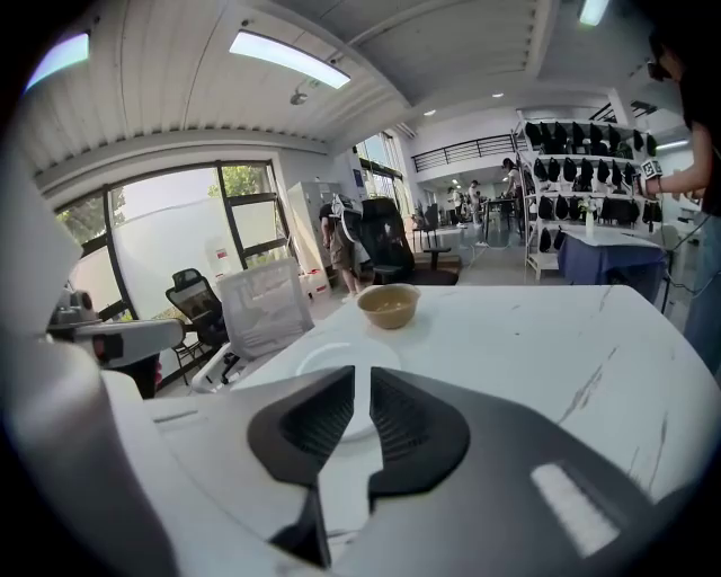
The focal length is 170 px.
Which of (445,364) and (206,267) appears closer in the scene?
(445,364)

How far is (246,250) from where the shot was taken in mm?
2316

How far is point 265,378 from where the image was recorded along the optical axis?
23.4cm

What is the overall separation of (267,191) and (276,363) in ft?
10.799

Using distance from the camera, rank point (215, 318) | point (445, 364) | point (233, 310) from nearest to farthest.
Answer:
1. point (445, 364)
2. point (233, 310)
3. point (215, 318)

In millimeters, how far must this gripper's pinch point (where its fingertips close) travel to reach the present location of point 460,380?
143

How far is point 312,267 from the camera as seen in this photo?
9.116 feet

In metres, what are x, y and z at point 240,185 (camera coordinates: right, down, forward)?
(-1.999, -1.590, 2.156)

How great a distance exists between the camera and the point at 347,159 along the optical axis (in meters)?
3.569

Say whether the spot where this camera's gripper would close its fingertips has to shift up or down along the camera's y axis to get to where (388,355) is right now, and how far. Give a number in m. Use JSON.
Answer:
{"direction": "down", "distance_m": 0.046}

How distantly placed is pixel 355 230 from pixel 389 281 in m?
0.479

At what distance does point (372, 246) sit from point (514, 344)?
3.939 ft

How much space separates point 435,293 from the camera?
0.379m

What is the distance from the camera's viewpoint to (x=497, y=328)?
21.9 centimetres

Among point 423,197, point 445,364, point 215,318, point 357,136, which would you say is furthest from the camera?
point 423,197

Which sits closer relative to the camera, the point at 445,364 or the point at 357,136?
the point at 445,364

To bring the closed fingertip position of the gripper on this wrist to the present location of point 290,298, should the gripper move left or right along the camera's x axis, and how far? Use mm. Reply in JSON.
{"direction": "left", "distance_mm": 342}

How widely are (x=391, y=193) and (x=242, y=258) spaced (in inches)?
179.52

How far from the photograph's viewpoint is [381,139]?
180.42 inches

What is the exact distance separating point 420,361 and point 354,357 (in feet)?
0.315

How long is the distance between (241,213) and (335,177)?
206.1 centimetres

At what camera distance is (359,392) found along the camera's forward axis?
18.1 centimetres

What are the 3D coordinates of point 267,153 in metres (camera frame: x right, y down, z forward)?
(-1.618, -2.173, 2.199)

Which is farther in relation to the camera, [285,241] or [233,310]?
[285,241]

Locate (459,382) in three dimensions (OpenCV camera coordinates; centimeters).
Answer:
(10.7, 11.2, 16.2)

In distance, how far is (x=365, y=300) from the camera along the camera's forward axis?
339 millimetres

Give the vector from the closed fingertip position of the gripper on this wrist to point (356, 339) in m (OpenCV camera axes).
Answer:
(-0.007, 0.045, 0.183)
